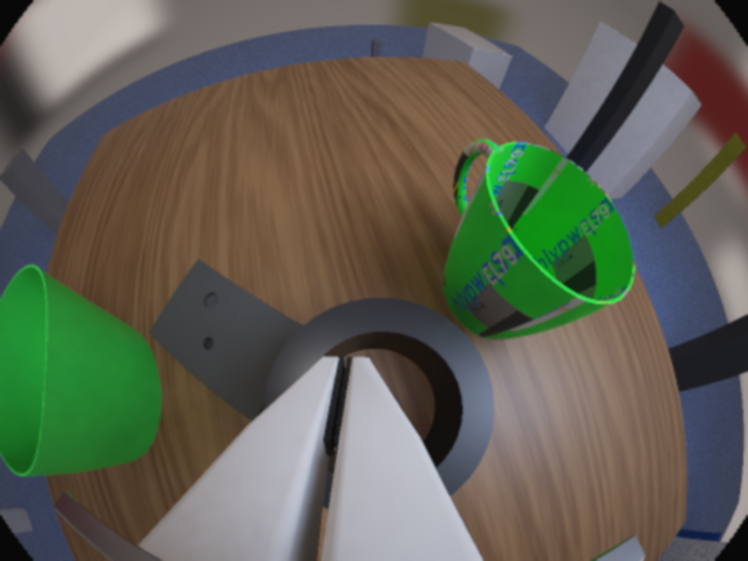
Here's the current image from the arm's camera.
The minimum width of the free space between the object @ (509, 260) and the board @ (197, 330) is 93 millimetres.
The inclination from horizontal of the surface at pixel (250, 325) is 0°.
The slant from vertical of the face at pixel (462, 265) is 5°.
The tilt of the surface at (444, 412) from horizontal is 90°.
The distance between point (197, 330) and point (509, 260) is 188 millimetres.
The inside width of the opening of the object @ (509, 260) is 96 millimetres.
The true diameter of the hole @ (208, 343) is 9 millimetres.
